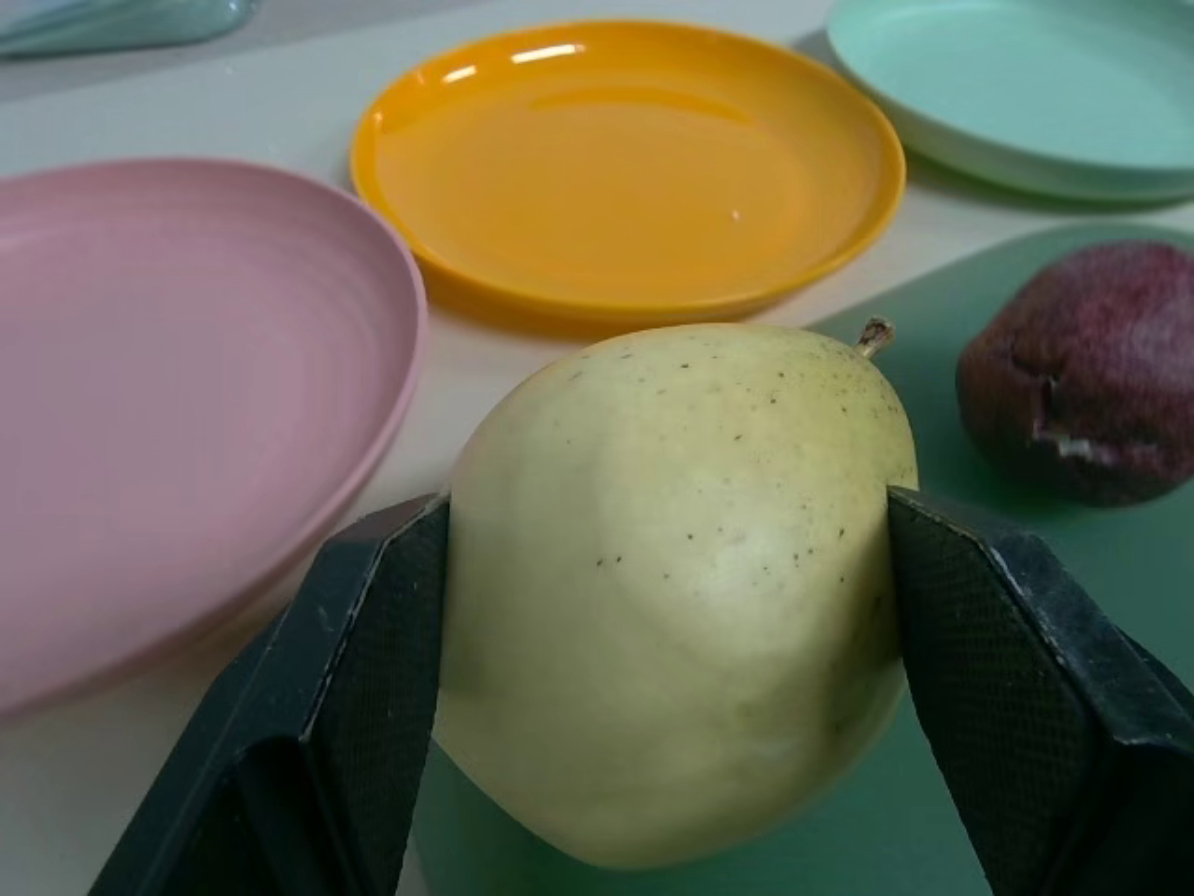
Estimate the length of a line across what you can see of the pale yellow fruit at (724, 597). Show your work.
Physical size ≈ 5.7 cm
Endpoints: (449, 583), (892, 607)
Apparent size = √((892 - 449)² + (607 - 583)²) = 444 px
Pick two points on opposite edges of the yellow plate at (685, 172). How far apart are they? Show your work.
Physical size ≈ 19.4 cm
Endpoints: (353, 172), (903, 172)
Apparent size = 903 - 353 = 550 px
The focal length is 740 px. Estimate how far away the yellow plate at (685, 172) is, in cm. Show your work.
Distance = focal length · physical size / apparent size = 740 · 19.4 / 550 = 26.1 cm
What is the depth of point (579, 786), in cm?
8.7
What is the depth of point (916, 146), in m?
0.29
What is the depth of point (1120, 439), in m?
0.15
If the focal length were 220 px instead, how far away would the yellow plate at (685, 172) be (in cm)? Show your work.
Distance = focal length · physical size / apparent size = 220 · 19.4 / 550 = 7.8 cm
